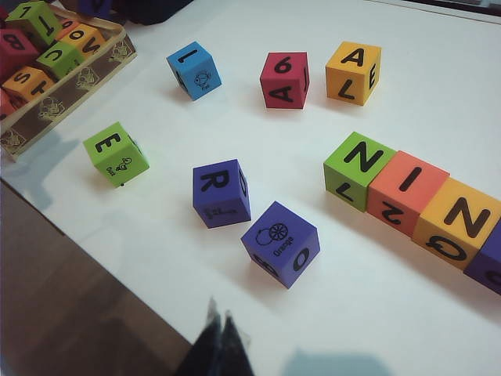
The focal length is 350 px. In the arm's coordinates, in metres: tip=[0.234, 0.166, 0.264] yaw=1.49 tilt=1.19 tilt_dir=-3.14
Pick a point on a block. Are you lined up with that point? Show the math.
Block: at (353, 71)
Where the gripper would land if it went straight down: below the picture
Error right in the picture ≈ 0.084 m
Error up in the picture ≈ 0.339 m
Picture right, in the arm's axes = (cos(yaw), sin(yaw)) = (cos(1.49), sin(1.49)) = (0.081, 0.997)
Picture up, in the arm's axes = (-sin(yaw), cos(yaw)) = (-0.997, 0.081)
Move = error right × picture right + error up × picture up = 0.084 × (0.081, 0.997) + 0.339 × (-0.997, 0.081) = (-0.331, 0.111) m
New position = tip + move = (0.234, 0.166) + (-0.331, 0.111) = (-0.097, 0.277) m
Length of the move = √((-0.331)² + 0.111²) = 0.349 m
Lined up (within 0.02 m)? 0.349 ≥ 0.02, so no
